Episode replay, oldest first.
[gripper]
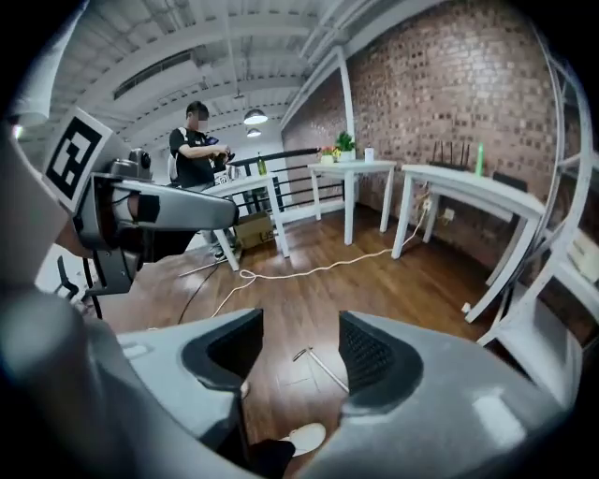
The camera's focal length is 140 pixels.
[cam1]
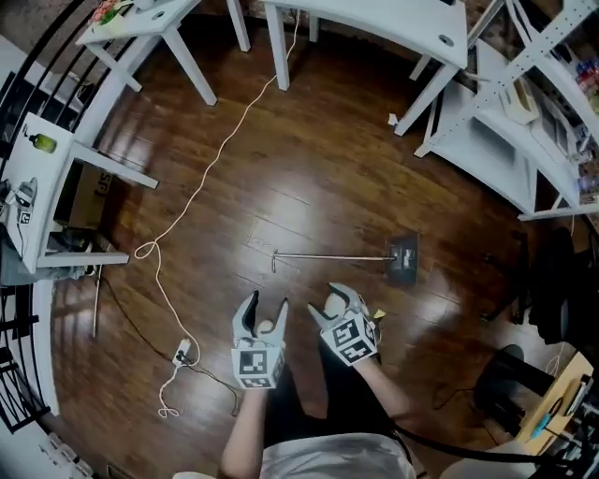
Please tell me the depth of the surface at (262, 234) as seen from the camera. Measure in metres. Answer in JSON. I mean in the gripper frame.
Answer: {"estimate_m": 1.52}
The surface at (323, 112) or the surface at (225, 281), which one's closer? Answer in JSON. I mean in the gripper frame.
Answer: {"estimate": "surface at (225, 281)"}
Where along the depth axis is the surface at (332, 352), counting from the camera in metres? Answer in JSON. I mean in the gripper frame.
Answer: {"estimate_m": 0.58}
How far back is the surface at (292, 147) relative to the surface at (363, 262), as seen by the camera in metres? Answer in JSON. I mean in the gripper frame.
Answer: {"estimate_m": 3.43}
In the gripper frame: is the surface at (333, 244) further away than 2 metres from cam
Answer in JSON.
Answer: {"estimate": false}
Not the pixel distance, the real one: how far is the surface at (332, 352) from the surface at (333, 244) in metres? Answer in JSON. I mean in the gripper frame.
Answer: {"estimate_m": 0.94}
